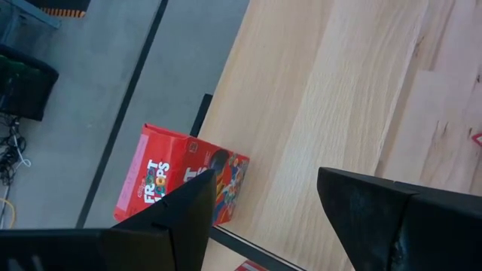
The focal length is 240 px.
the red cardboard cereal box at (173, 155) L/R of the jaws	left
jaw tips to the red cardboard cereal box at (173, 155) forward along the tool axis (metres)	0.052
